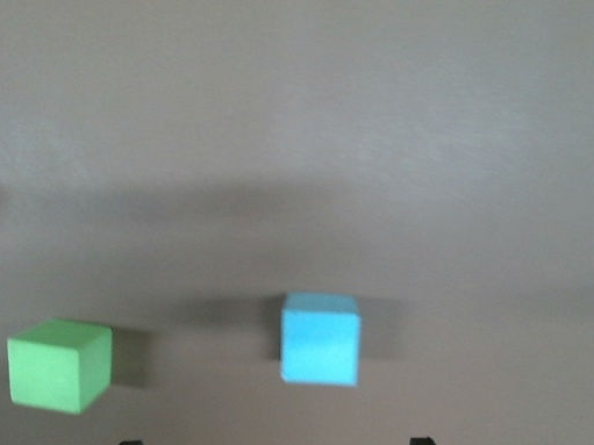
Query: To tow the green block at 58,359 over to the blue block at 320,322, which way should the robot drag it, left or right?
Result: right
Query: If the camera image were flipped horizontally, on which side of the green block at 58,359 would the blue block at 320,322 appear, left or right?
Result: left
